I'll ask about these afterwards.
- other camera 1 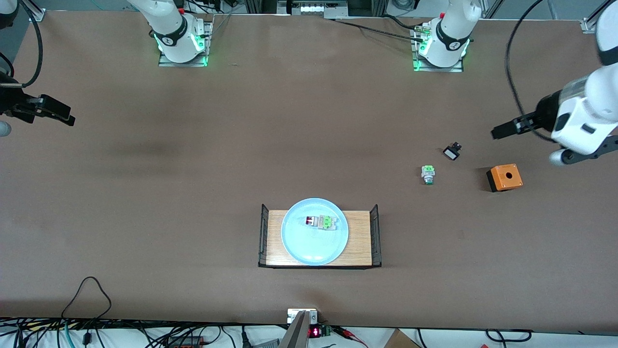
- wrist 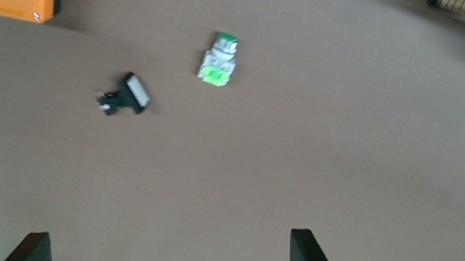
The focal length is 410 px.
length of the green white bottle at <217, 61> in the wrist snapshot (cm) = 6.8
